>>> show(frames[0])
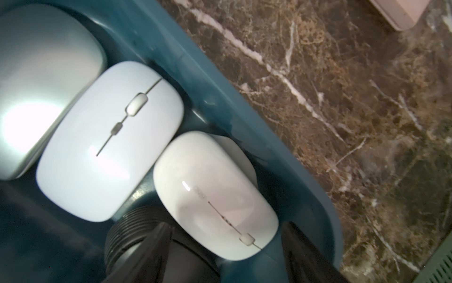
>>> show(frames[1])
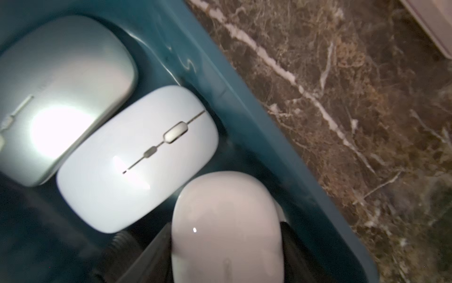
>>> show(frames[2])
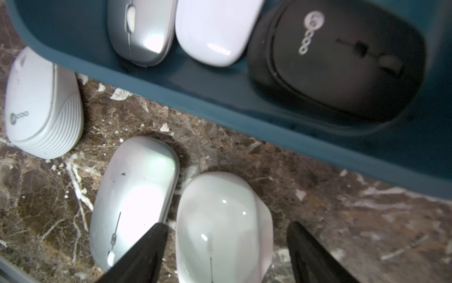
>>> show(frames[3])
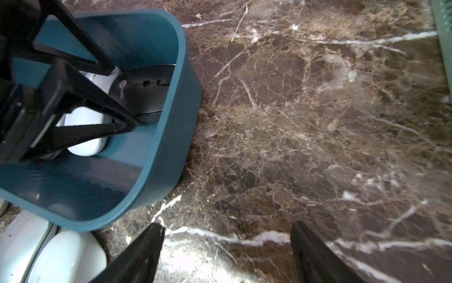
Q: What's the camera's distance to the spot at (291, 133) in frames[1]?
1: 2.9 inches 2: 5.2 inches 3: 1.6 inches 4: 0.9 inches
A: 2
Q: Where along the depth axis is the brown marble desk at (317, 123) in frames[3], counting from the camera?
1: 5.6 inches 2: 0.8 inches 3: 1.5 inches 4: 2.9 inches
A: 1
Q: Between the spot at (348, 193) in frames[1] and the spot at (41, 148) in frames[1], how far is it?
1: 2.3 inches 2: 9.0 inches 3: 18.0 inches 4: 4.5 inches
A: 2
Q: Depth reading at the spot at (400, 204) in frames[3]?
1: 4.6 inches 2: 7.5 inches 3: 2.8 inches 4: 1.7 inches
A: 1
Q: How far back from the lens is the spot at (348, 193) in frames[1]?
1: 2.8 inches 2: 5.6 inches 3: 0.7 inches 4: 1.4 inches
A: 2
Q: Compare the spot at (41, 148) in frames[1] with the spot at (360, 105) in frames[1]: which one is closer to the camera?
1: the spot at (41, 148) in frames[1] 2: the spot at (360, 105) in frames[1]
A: 1
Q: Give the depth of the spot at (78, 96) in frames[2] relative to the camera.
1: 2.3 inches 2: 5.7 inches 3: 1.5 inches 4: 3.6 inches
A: 2
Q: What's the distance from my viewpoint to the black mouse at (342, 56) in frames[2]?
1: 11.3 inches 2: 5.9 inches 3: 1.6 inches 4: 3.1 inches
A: 4
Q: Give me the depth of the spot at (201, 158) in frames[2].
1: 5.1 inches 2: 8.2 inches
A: 1
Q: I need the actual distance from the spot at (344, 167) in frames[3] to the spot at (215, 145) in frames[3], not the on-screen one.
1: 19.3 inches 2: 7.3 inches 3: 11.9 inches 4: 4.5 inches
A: 4
